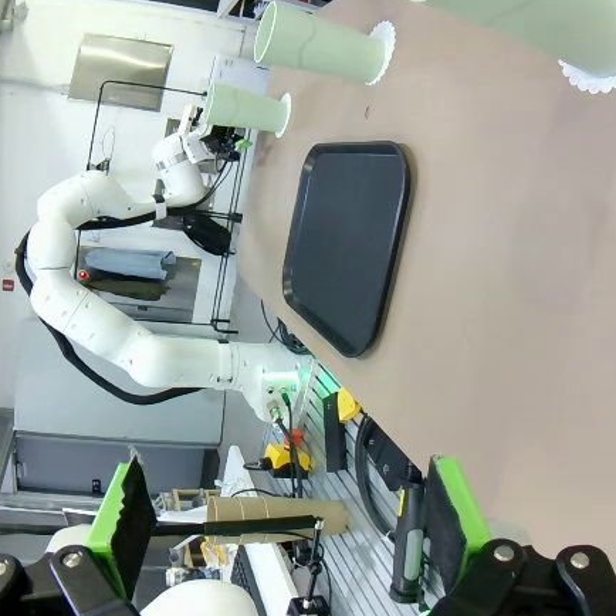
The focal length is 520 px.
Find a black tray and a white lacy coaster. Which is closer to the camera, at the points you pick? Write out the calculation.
Black tray: pixel (354, 183), depth ≈ 67.1 cm
White lacy coaster: pixel (591, 84), depth ≈ 30.0 cm
Depths: 30.0 < 67.1
Closer to the camera: white lacy coaster
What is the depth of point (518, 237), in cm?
38.0
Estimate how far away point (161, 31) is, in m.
3.808
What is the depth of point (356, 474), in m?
0.872
